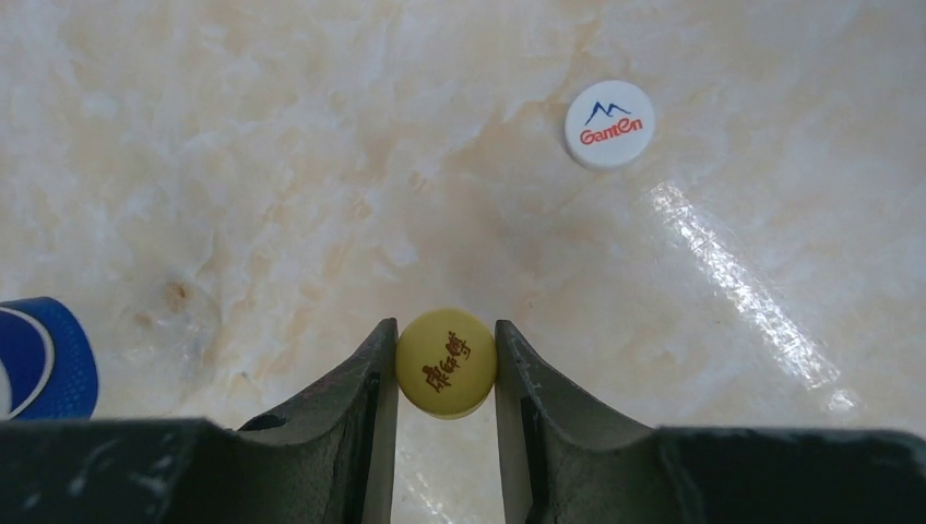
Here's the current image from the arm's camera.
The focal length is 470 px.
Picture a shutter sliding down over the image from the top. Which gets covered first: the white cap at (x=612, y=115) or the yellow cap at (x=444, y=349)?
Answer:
the white cap
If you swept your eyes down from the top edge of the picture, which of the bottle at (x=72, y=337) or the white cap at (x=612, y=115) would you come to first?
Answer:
the white cap
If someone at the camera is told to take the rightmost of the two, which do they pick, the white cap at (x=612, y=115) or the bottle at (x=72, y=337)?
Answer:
the white cap
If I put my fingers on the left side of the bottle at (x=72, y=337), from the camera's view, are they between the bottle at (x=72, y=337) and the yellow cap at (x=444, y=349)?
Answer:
no
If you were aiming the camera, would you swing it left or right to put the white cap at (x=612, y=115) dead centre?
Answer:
right
